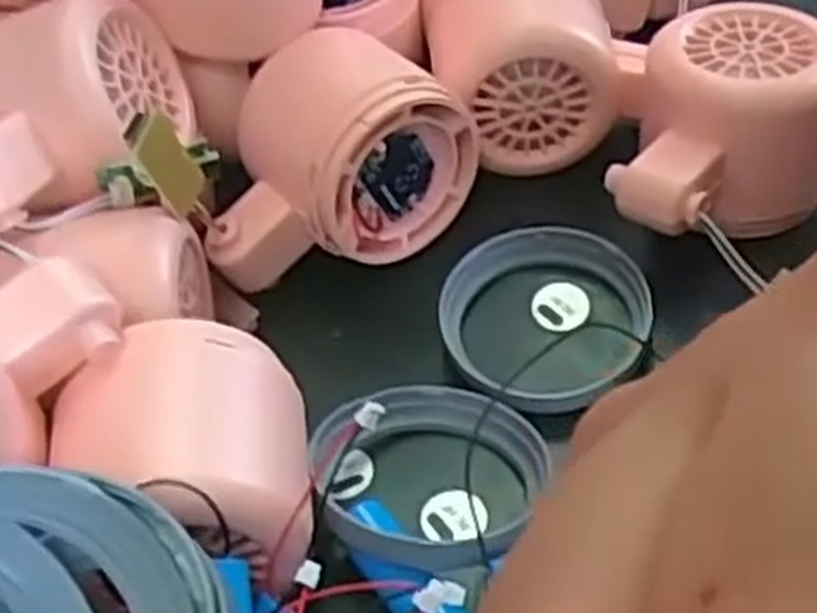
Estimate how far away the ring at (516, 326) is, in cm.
31.4
